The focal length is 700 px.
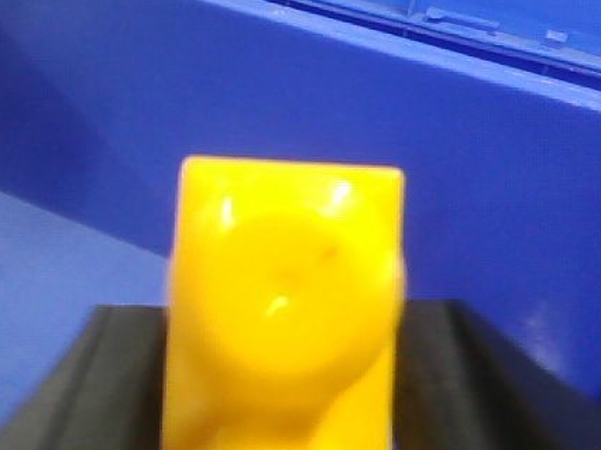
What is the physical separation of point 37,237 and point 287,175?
37.1 cm

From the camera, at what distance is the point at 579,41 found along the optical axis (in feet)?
1.110

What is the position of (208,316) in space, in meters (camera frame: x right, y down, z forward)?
(-0.011, 0.011, 0.088)

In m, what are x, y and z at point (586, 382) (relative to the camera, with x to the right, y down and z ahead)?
(0.140, 0.077, 0.359)

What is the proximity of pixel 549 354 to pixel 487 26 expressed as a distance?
0.166 metres

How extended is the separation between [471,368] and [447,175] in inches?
9.37

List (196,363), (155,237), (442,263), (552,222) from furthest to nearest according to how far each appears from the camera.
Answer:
1. (155,237)
2. (442,263)
3. (552,222)
4. (196,363)

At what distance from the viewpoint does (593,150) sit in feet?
0.974

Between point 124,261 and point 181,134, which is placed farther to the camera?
point 124,261

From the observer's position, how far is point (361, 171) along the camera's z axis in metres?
0.102

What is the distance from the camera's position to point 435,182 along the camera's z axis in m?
0.332

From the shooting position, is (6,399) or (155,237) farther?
(155,237)

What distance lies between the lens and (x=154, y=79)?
363 mm

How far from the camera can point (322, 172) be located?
0.326 feet

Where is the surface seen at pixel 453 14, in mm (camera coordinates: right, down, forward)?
(78, -107, 351)

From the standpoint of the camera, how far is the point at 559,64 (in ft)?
1.126

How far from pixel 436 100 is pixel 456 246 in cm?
7.6

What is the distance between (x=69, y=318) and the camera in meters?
0.387

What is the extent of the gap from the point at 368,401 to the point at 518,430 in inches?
0.76

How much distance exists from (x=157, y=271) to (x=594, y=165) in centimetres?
24.9

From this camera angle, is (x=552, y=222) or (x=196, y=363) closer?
(x=196, y=363)

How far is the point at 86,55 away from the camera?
1.220 ft

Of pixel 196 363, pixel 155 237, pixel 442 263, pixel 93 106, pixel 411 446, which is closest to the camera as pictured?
pixel 196 363
